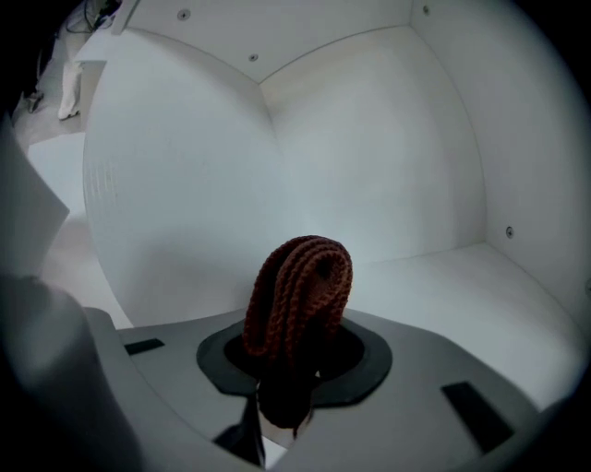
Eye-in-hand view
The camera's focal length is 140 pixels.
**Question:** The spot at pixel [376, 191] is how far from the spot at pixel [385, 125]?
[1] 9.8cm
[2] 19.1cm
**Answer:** 1

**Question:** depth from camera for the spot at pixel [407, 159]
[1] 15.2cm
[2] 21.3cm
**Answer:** 1

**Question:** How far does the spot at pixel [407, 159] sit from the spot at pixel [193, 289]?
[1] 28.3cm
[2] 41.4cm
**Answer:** 1

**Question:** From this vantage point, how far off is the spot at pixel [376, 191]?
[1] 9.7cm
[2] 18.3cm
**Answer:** 2

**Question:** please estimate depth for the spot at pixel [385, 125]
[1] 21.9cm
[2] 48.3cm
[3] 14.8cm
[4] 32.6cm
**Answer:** 3

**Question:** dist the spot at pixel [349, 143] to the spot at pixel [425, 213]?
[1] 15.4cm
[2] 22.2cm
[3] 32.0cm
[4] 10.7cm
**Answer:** 1

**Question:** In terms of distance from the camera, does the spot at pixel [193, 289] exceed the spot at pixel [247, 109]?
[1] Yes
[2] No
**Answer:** 2

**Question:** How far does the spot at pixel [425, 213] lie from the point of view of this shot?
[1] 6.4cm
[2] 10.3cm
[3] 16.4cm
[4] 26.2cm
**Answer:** 3

